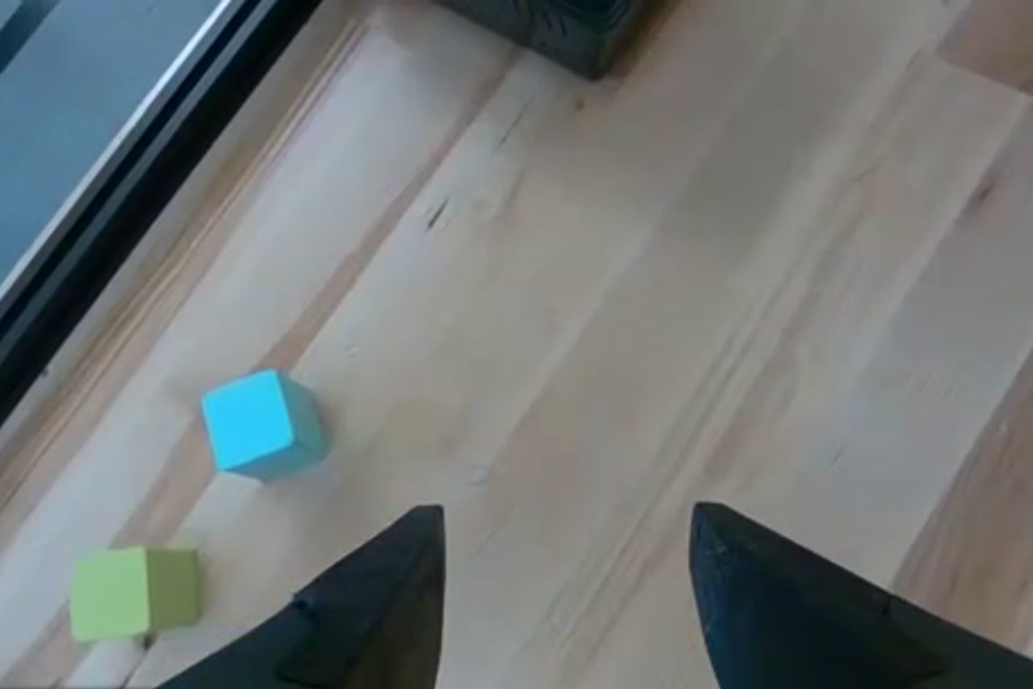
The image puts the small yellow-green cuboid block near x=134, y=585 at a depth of two hundred fifty-one millimetres.
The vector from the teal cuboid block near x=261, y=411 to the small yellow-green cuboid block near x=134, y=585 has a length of seventy-four millimetres.
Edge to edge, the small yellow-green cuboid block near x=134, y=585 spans twenty-nine millimetres.
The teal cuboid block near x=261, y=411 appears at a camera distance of two hundred fifty-seven millimetres.
